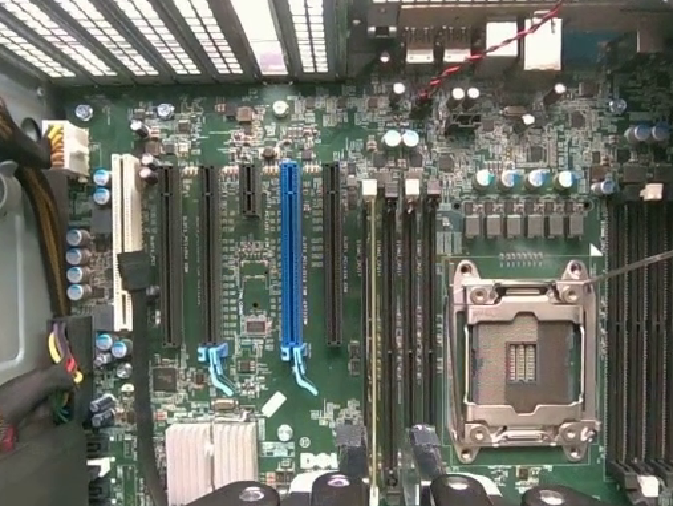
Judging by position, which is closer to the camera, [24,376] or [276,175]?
[24,376]

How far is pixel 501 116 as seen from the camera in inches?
10.57

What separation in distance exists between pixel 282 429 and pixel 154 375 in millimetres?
71

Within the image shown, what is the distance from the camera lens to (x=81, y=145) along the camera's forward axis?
260 mm

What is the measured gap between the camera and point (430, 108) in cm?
26.6

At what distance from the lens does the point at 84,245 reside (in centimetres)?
26.7

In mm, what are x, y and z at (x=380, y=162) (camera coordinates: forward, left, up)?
(268, -22, 46)

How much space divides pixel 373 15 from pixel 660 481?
10.30 inches

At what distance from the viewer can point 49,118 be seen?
269 millimetres

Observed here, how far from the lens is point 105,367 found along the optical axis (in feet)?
0.880

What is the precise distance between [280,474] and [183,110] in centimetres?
19.4

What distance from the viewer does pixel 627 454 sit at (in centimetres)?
25.8

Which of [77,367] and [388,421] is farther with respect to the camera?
[388,421]

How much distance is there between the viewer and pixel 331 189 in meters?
0.263

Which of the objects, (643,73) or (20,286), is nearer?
(20,286)

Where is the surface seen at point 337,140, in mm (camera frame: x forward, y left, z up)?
(270, -1, 57)

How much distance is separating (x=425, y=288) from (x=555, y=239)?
7.1cm

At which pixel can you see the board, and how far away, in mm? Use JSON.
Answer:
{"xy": [320, 221], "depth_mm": 268}

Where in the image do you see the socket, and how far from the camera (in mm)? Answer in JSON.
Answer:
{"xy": [524, 355], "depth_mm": 263}
